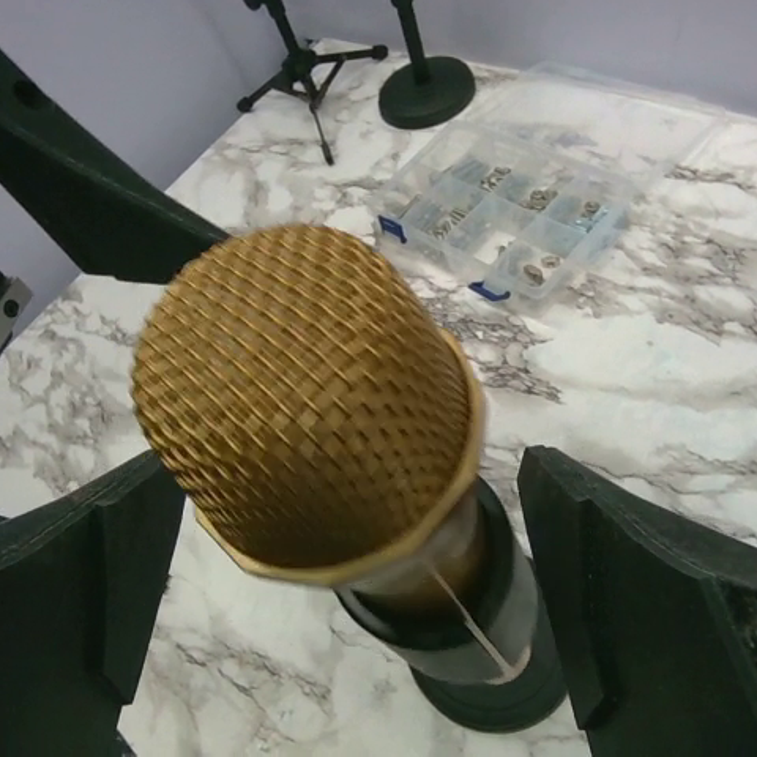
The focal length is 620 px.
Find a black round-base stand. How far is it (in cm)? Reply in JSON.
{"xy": [409, 103], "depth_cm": 67.7}
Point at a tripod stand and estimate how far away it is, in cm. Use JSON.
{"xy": [300, 62], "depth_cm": 68.6}
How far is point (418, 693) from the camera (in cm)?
38.9
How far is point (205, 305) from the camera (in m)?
0.090
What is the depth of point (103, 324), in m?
0.658
